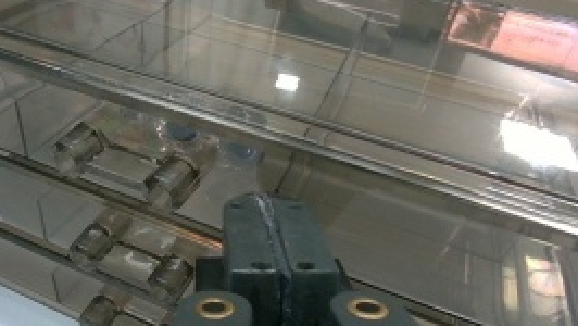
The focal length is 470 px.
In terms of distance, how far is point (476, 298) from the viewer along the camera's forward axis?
11.2cm

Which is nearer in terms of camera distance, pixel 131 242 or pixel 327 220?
pixel 327 220

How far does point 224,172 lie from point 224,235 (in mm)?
14

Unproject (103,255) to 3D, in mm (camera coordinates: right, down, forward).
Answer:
(-55, 27, 133)

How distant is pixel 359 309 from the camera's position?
7.0 cm

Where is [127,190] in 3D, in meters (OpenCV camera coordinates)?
(-0.034, 0.006, 0.095)

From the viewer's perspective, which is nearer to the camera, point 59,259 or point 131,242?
point 131,242

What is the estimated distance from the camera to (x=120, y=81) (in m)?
0.09

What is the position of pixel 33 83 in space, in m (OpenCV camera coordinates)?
(-0.056, -0.018, 0.098)

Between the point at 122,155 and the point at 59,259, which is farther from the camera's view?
the point at 59,259

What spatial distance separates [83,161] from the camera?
3.63 inches

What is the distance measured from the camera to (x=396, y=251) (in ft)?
0.31

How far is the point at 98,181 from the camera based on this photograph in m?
0.10

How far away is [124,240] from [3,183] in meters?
0.05

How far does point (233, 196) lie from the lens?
0.10 meters

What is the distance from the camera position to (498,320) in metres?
0.11

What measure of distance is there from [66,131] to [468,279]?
0.09m

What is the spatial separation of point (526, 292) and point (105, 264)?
0.11 metres

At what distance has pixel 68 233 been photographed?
13.7 centimetres

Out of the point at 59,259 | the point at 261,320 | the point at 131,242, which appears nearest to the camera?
the point at 261,320

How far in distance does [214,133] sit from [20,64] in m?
0.05

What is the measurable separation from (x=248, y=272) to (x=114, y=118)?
4.2 centimetres

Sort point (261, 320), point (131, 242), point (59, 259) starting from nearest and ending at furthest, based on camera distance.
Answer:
point (261, 320) → point (131, 242) → point (59, 259)
